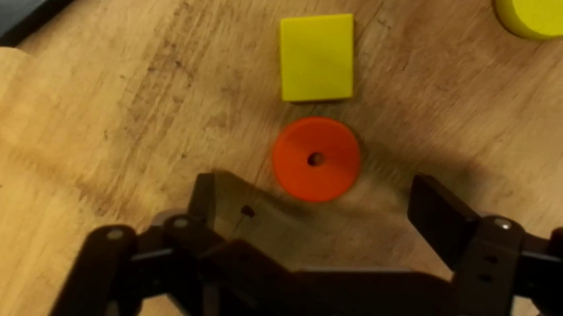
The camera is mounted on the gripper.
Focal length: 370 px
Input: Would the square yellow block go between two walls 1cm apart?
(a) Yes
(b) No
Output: b
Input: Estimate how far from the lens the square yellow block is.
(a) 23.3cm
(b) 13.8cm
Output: b
